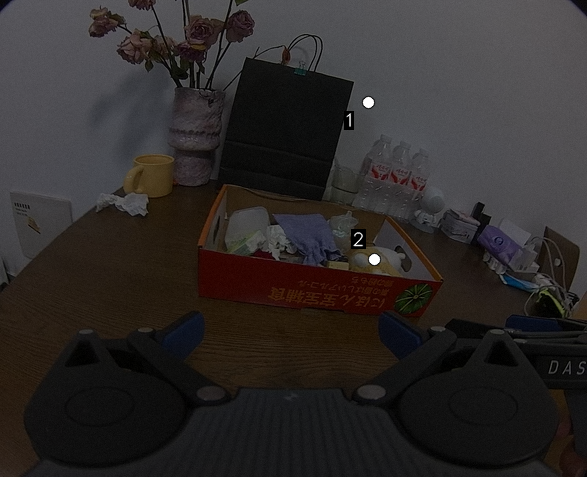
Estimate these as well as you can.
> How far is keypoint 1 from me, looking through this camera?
about 64.8cm
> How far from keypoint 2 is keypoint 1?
about 48.8cm
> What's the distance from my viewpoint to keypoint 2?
about 39.4cm
